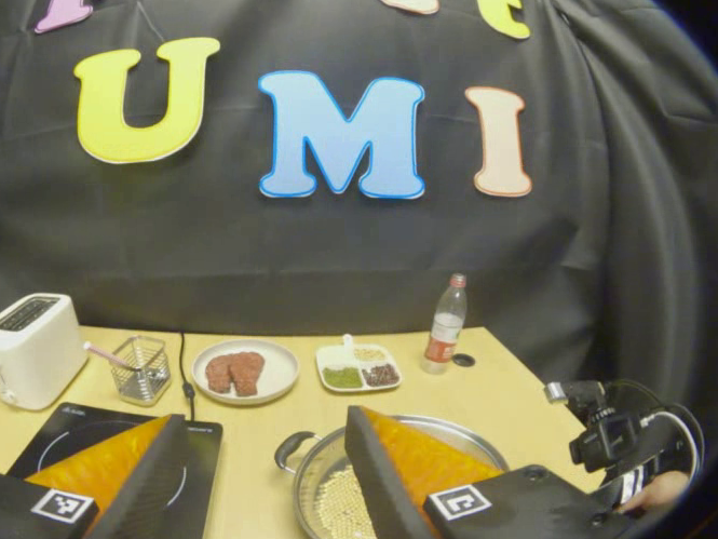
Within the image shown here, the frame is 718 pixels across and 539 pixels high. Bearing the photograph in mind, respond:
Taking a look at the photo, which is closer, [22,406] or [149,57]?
[22,406]

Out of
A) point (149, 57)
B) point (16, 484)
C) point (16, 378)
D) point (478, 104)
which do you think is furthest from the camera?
point (478, 104)

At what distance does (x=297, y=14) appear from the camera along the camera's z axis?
566 mm

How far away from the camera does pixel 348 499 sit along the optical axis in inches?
13.70

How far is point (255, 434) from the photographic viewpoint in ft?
1.577

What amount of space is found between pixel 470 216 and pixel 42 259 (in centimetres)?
107.2

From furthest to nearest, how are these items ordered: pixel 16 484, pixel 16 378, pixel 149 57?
pixel 149 57, pixel 16 378, pixel 16 484

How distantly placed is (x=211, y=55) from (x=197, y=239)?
473mm

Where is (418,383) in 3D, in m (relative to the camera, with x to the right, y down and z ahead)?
(0.132, 0.258, 0.662)

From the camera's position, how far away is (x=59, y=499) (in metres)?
0.045

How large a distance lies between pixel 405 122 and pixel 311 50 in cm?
27.2

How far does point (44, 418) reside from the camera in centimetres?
36.6

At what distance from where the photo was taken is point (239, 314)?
77.4cm

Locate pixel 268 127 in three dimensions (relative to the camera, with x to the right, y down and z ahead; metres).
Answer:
(-0.172, -0.336, 0.644)

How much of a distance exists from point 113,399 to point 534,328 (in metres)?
1.139

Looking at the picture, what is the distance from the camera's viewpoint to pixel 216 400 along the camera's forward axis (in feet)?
1.791

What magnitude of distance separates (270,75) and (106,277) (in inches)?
25.69

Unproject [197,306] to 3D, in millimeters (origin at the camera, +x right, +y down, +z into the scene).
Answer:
(-377, 101, 741)

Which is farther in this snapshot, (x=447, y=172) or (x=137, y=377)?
(x=447, y=172)

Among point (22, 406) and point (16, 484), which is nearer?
point (16, 484)

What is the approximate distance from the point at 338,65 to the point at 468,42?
0.366 metres

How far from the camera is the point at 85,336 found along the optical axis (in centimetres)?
64.5

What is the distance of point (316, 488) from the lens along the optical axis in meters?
0.356
